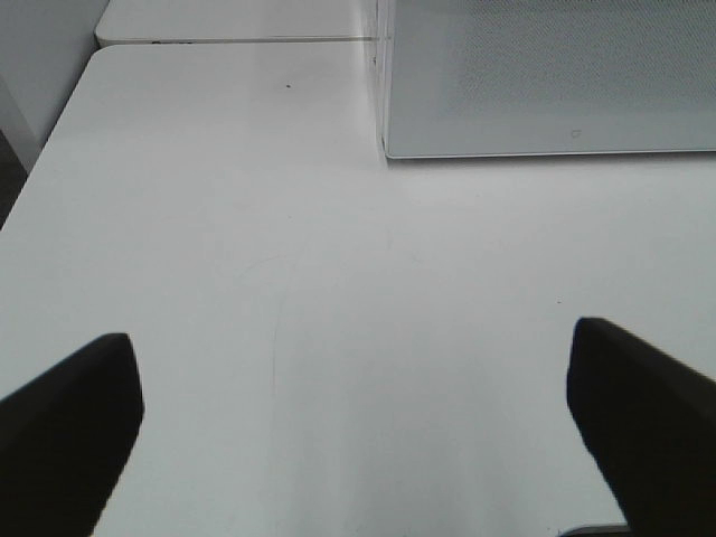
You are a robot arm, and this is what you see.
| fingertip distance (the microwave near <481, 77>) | 39.2 cm |
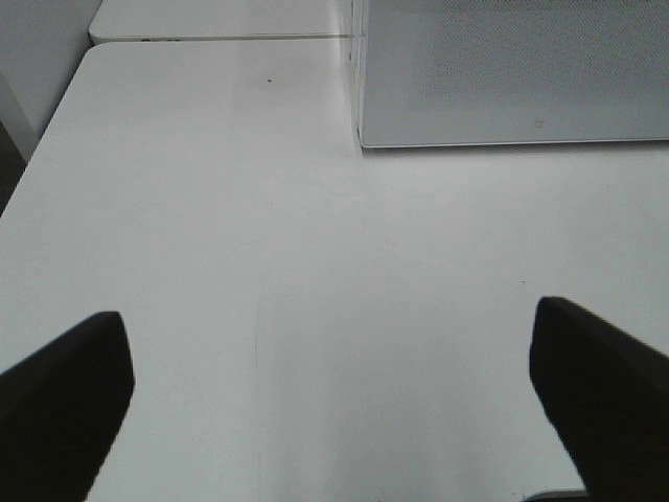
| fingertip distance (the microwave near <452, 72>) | 39.2 cm |
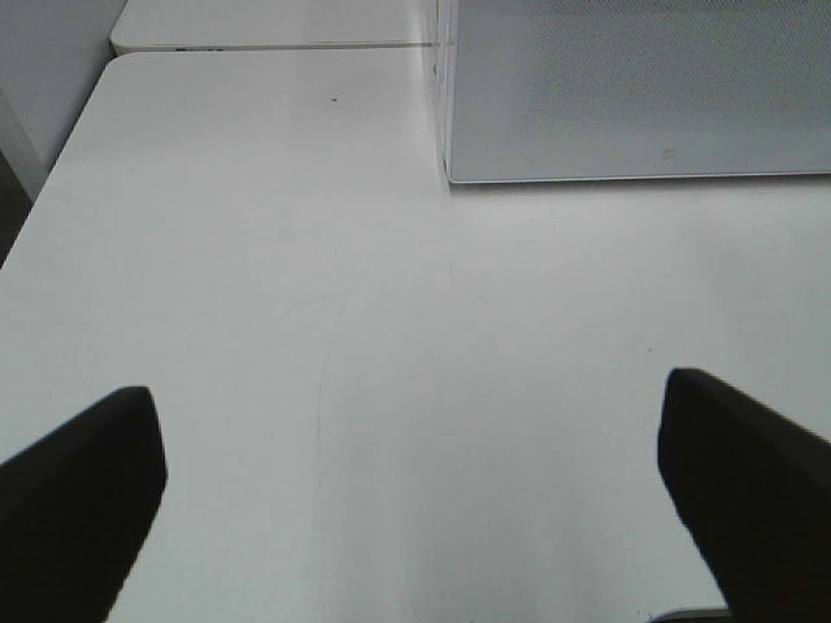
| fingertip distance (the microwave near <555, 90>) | 39.1 cm |
